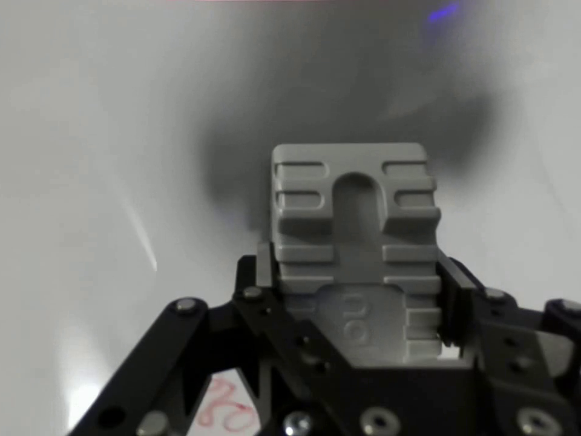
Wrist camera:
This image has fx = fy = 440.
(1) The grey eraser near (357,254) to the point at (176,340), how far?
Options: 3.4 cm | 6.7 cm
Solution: 6.7 cm
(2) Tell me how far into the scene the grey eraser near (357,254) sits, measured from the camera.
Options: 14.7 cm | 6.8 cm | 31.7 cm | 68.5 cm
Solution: 14.7 cm
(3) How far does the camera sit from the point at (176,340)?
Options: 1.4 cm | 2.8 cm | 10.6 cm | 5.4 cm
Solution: 10.6 cm
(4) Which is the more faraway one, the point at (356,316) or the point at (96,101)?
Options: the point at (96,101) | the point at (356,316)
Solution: the point at (96,101)
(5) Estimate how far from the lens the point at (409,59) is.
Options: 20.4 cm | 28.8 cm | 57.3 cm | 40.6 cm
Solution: 20.4 cm
